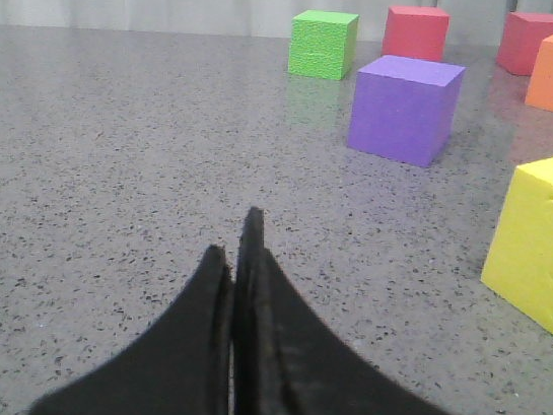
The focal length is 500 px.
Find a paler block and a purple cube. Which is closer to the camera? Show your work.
Paler block: at (525, 268), depth ≈ 21.6 cm
Purple cube: at (406, 95), depth ≈ 33.7 cm
Compare the depths: 21.6 < 33.7
Answer: paler block
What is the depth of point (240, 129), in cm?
40.4
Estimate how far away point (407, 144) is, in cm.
34.9
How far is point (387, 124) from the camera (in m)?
0.352
